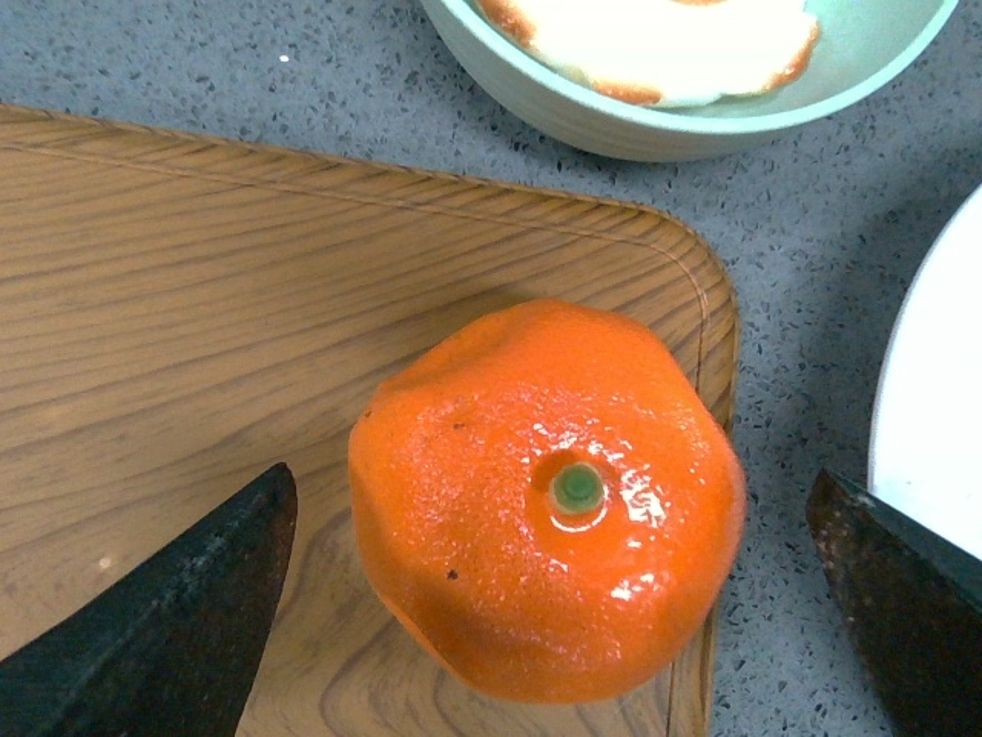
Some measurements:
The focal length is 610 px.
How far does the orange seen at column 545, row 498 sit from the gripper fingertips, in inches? 0.4 inches.
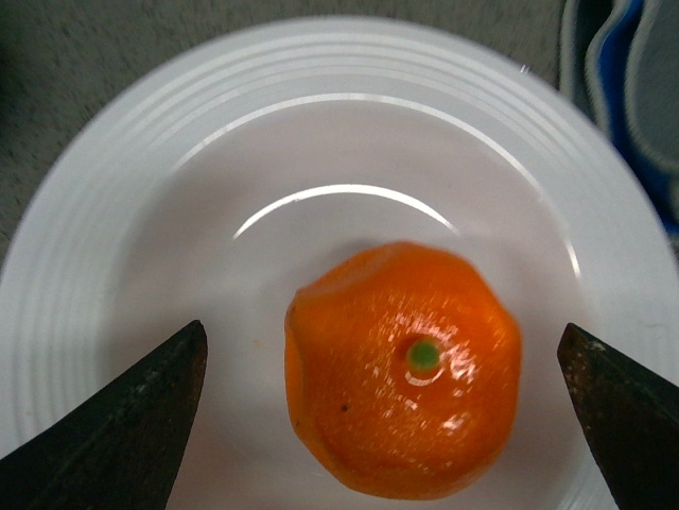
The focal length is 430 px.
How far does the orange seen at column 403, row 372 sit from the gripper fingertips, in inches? 0.4 inches.
